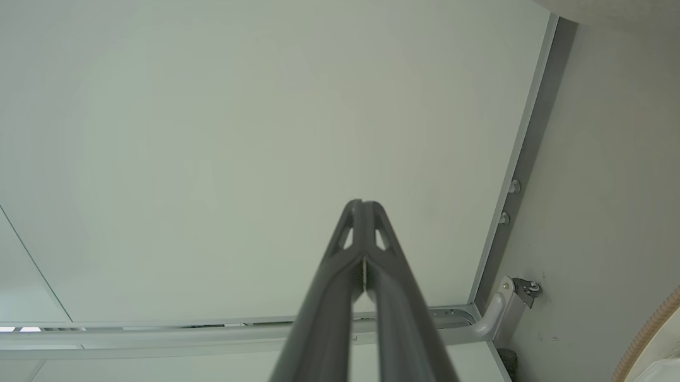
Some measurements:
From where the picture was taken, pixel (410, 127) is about 64 cm away.
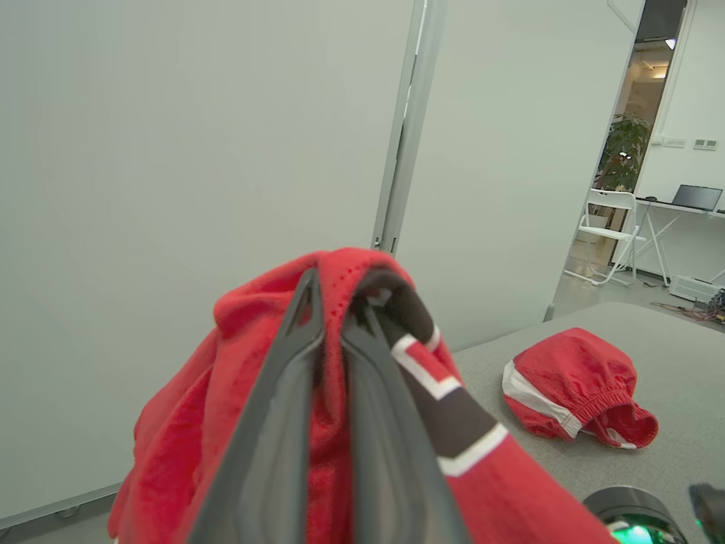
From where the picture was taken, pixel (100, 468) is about 54 cm away.
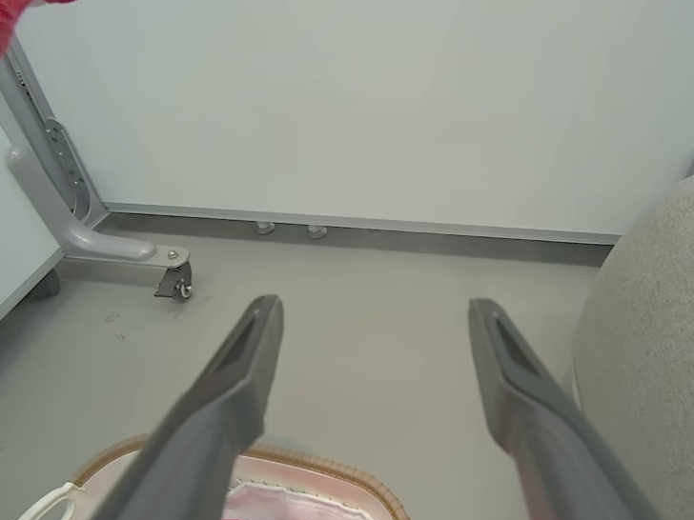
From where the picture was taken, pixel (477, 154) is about 64 cm away.
